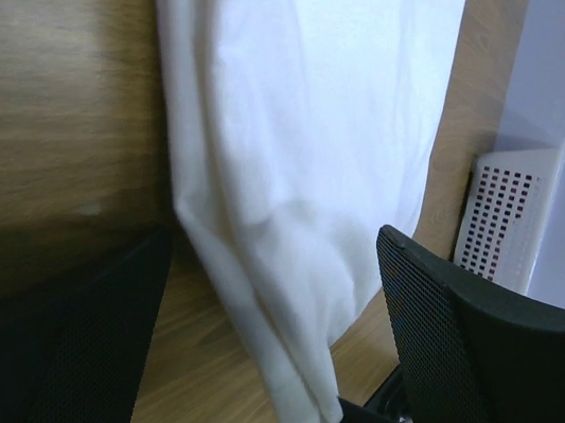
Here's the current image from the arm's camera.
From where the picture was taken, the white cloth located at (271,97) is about 14.2 cm away.
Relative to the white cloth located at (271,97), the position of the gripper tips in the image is lower.
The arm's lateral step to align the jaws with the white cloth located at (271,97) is 0.1 cm to the right.
